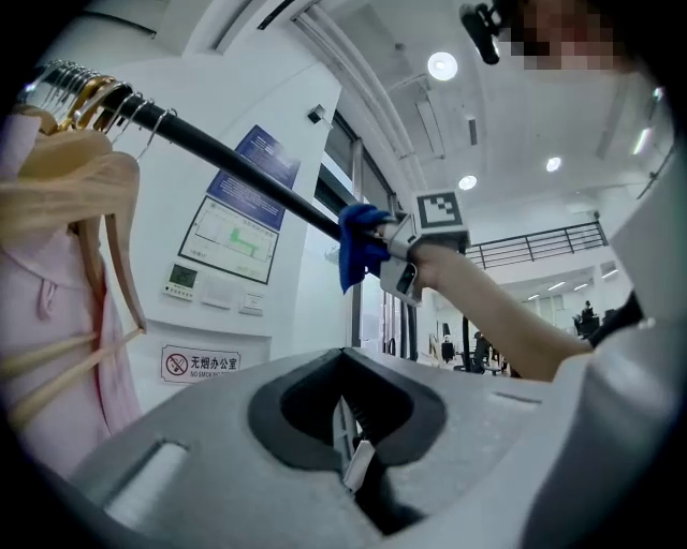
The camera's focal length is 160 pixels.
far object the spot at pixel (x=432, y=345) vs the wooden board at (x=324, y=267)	Wooden board not found.
deeper object, the spot at pixel (x=492, y=253) vs the spot at pixel (x=205, y=320)	The spot at pixel (x=492, y=253).
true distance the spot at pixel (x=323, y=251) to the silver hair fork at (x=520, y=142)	No silver hair fork in this image.
distance the spot at pixel (x=399, y=148) to the pole at (x=236, y=173)	3.8 metres.
